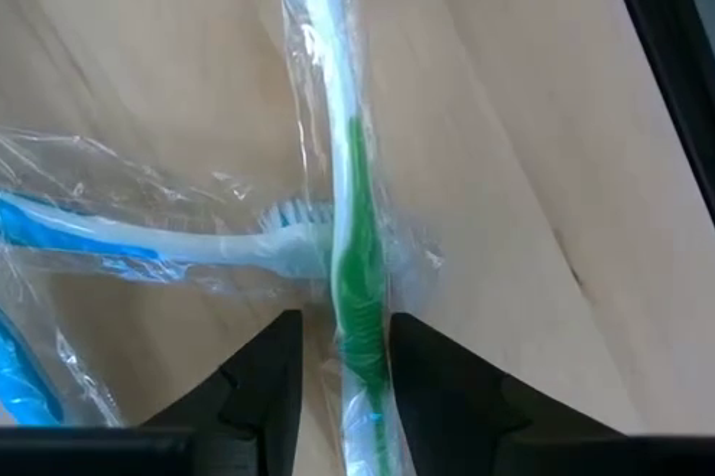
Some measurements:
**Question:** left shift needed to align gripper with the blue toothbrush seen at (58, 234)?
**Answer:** Yes

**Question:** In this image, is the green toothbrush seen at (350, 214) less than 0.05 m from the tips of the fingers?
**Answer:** Yes

